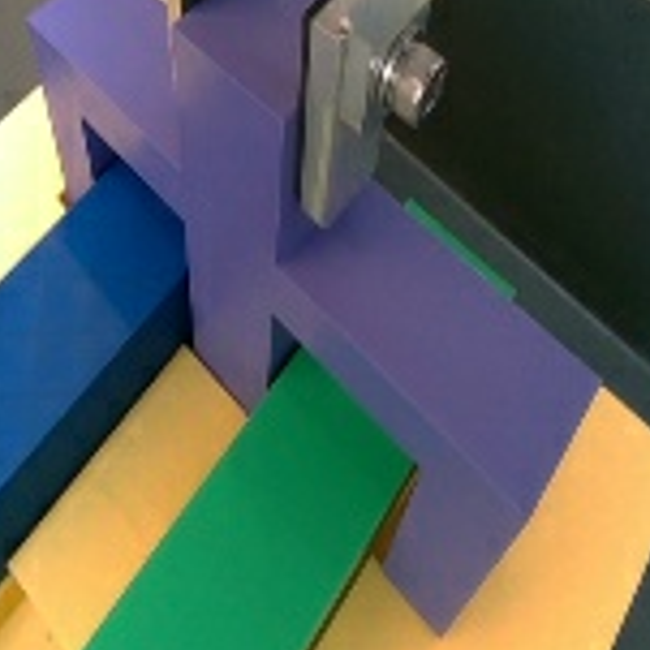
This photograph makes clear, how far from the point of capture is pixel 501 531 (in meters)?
0.142

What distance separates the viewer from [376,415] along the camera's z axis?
155 millimetres

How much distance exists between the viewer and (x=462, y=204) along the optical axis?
1.016 feet

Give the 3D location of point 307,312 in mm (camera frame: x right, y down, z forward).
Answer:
(-4, -2, 153)

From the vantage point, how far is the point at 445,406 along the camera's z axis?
14.2 cm

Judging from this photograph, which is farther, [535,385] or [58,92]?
[58,92]

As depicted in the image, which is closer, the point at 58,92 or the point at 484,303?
the point at 484,303

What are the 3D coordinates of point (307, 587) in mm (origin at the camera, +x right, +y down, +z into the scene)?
(-4, 45, 160)

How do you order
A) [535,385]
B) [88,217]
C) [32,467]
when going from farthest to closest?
[88,217]
[32,467]
[535,385]

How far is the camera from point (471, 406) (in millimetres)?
143

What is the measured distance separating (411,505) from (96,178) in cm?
11.9

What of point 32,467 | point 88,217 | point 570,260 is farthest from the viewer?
point 570,260

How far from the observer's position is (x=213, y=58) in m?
0.128

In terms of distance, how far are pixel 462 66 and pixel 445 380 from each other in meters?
0.171

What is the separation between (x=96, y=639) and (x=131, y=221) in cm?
8.7

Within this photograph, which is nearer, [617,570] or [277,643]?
[277,643]

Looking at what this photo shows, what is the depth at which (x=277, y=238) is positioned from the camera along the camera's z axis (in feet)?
0.476

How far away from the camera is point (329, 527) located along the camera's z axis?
0.165m

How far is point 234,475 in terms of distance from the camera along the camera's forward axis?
0.166 metres

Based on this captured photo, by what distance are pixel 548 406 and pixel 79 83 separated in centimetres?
13.0

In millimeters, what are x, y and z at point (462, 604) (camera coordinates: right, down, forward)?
(32, 50, 169)
